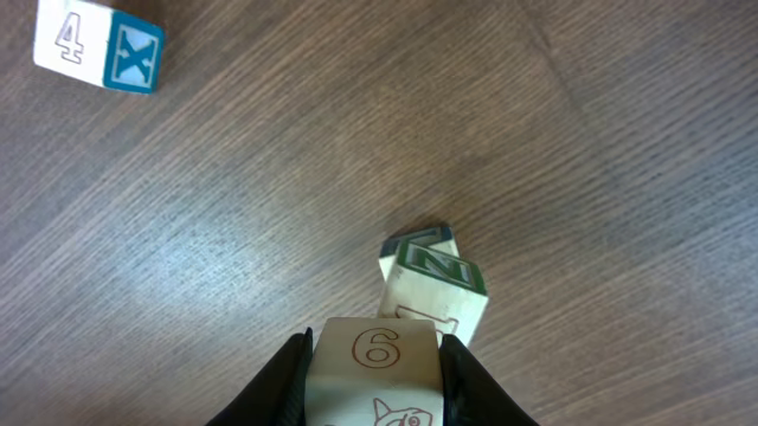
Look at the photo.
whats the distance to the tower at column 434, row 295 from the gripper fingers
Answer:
My estimate: 3.0 centimeters.
